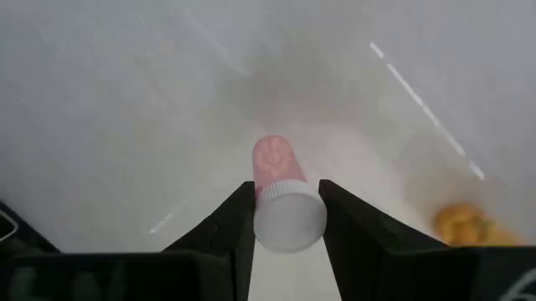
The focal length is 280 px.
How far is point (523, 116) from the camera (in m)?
0.17
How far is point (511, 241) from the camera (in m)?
0.19
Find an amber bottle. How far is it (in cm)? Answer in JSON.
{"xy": [462, 225], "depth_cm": 18.3}
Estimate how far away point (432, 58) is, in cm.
16.1
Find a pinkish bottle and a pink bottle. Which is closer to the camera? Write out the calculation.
Pinkish bottle: pixel (276, 172), depth ≈ 10.9 cm
Pink bottle: pixel (280, 192), depth ≈ 8.7 cm
Compare the depths: 8.7 < 10.9
Closer: pink bottle
